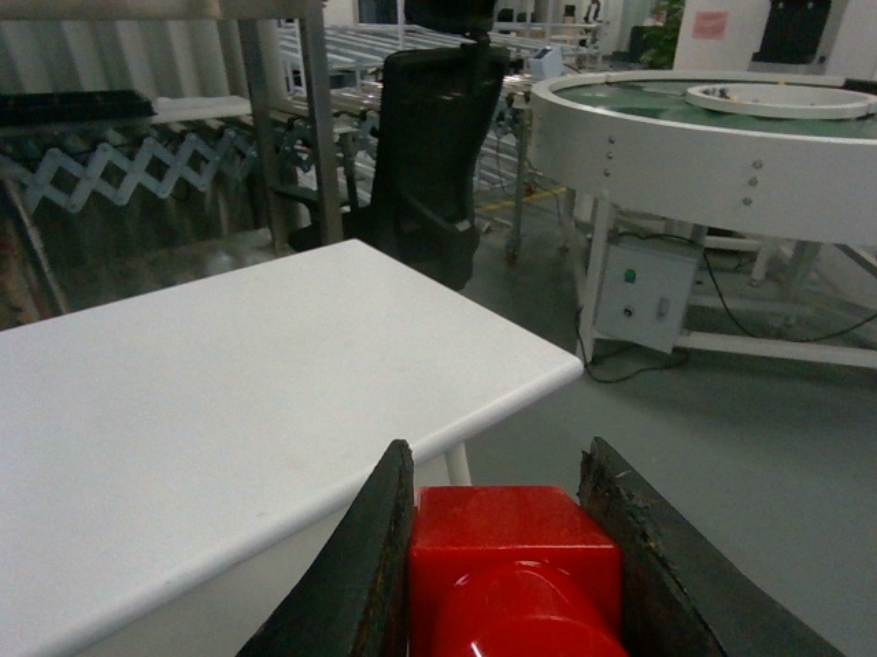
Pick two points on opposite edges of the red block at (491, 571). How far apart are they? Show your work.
Physical size ≈ 3.1 cm
Opposite edges: (409, 571), (621, 571)
Apparent size = 621 - 409 = 212 px
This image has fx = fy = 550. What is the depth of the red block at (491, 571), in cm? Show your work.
Distance from the camera = focal length · physical size / apparent size = 550 · 3.1 / 212 = 8.0 cm
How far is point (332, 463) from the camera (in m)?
0.48
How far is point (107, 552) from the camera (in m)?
0.40
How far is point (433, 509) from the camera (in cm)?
9.0
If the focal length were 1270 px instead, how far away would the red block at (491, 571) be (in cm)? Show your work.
Distance from the camera = focal length · physical size / apparent size = 1270 · 3.1 / 212 = 18.6 cm
